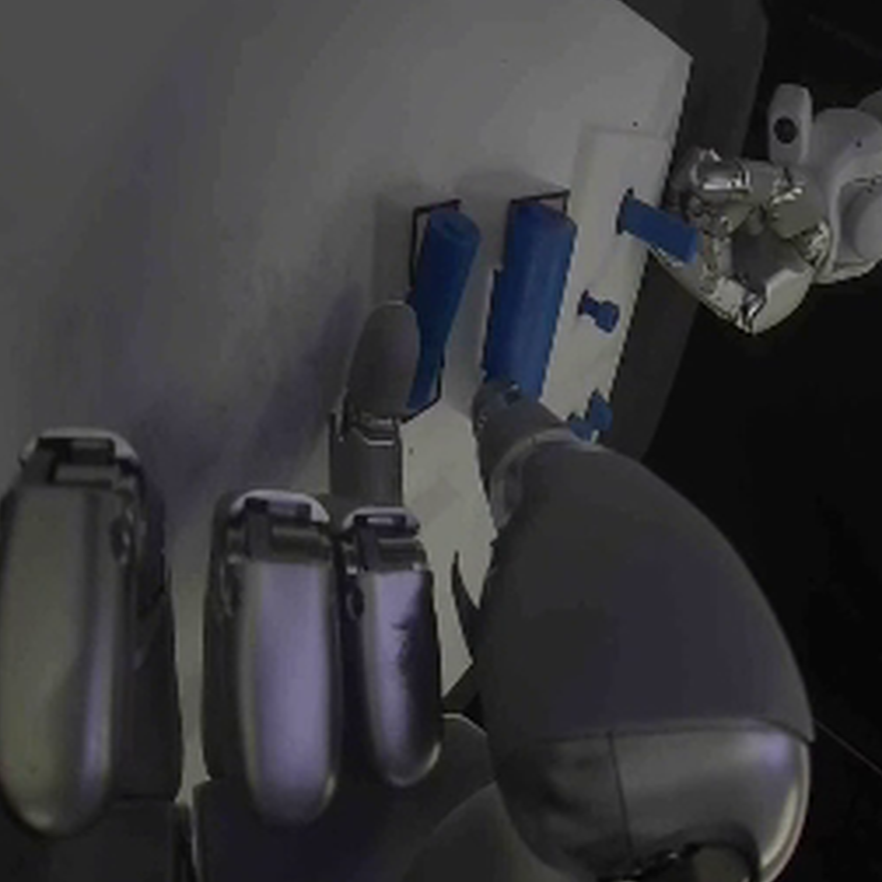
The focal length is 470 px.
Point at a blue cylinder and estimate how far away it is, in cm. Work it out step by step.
Position in the image: (530, 292)
Endpoints: (493, 292), (562, 306)
Size in pixels = sqrt((562 - 493)^2 + (306 - 292)^2) = 70 px
Actual size: about 2.3 cm
Depth = focal length * actual size / size in pixels = 470 * 2.3 / 70 = 15.4 cm
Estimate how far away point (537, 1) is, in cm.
12.8
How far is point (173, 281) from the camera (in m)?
0.085
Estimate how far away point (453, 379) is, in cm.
16.7
